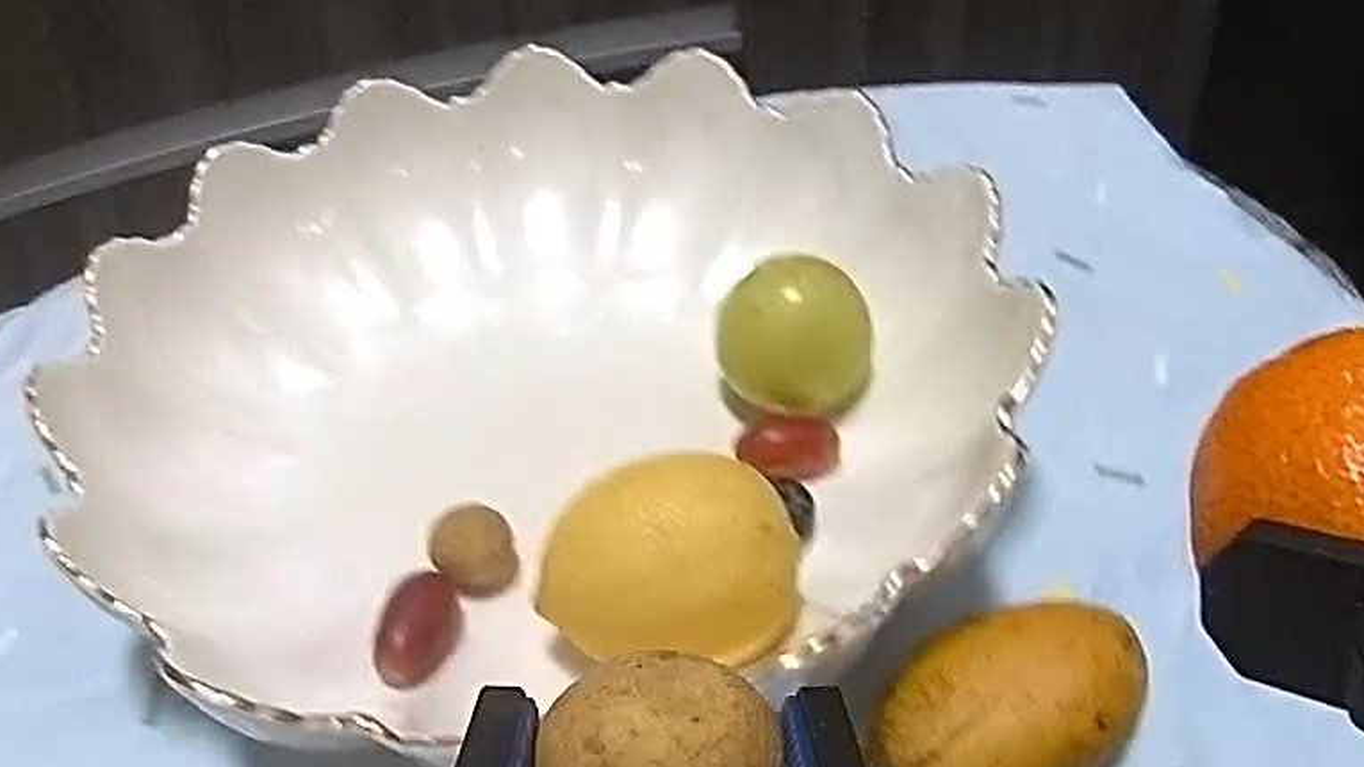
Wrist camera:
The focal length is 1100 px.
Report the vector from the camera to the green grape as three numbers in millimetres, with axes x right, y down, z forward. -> (39, -36, 314)
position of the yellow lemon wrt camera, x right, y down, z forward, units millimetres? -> (3, 24, 241)
